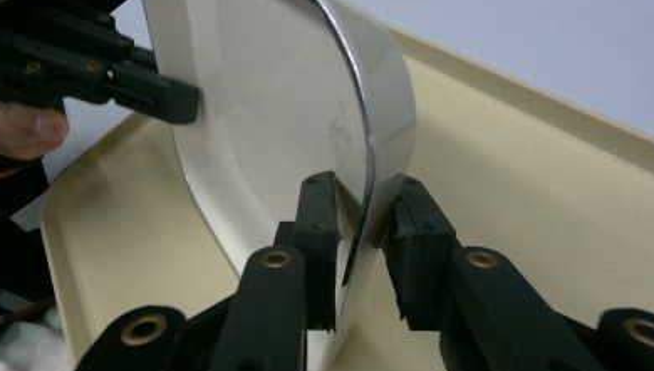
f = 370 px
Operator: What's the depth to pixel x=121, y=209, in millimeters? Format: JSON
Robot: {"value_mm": 253}
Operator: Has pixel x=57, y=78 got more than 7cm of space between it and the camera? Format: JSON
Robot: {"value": true}
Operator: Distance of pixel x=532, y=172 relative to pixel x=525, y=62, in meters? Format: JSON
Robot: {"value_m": 0.072}
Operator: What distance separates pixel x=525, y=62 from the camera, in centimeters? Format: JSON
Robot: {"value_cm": 20.0}
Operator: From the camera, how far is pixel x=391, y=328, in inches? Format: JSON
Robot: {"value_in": 6.2}
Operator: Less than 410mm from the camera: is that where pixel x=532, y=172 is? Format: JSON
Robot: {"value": true}
